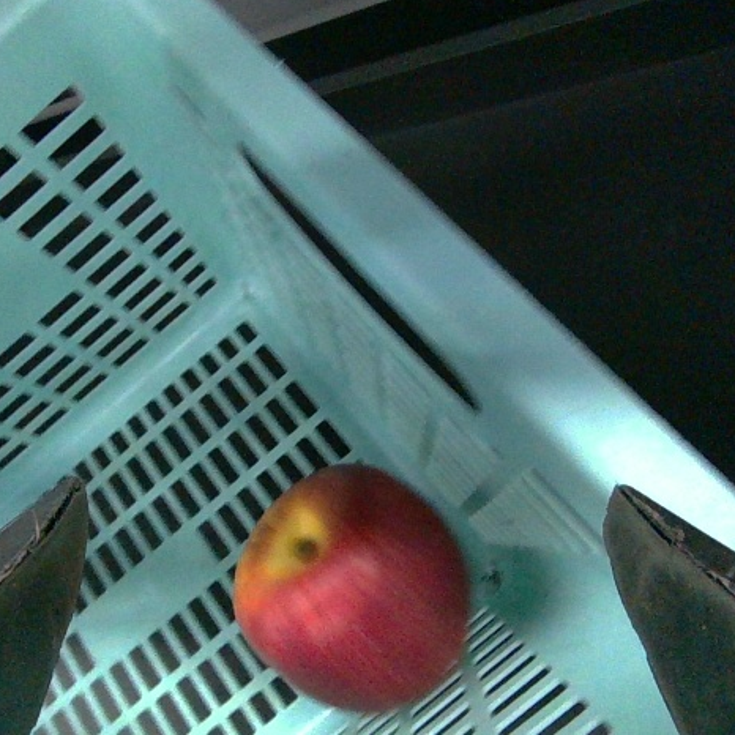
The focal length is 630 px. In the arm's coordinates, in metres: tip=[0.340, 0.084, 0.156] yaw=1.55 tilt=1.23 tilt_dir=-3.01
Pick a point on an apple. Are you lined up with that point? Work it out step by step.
Apple: pixel (350, 584)
Going straight down, the gripper lands at: (489, 704)
Offset right in the image ≈ -0.028 m
Offset up in the image ≈ 0.022 m
Image right, in the arm's axes = (cos(yaw), sin(yaw)) = (cos(1.55), sin(1.55)) = (0.021, 1.000)
Image up, in the arm's axes = (-sin(yaw), cos(yaw)) = (-1.000, 0.021)
Move = offset right · image right + offset up · image up = -0.028 · (0.021, 1.000) + 0.022 · (-1.000, 0.021) = (-0.023, -0.028) m
New position = tip + move = (0.340, 0.084) + (-0.023, -0.028) = (0.317, 0.056) m
Length of the move = √((-0.023)² + (-0.028)²) = 0.036 m
Lined up (within 0.02 m)? 0.036 ≥ 0.02, so no
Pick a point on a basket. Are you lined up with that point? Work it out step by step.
Basket: pixel (98, 253)
Going straight down, the gripper lands at: (489, 704)
Offset right in the image ≈ -0.128 m
Offset up in the image ≈ 0.170 m
Image right, in the arm's axes = (cos(yaw), sin(yaw)) = (cos(1.55), sin(1.55)) = (0.021, 1.000)
Image up, in the arm's axes = (-sin(yaw), cos(yaw)) = (-1.000, 0.021)
Move = offset right · image right + offset up · image up = -0.128 · (0.021, 1.000) + 0.170 · (-1.000, 0.021) = (-0.173, -0.124) m
New position = tip + move = (0.340, 0.084) + (-0.173, -0.124) = (0.167, -0.040) m
Length of the move = √((-0.173)² + (-0.124)²) = 0.213 m
Lined up (within 0.02 m)? 0.213 ≥ 0.02, so no
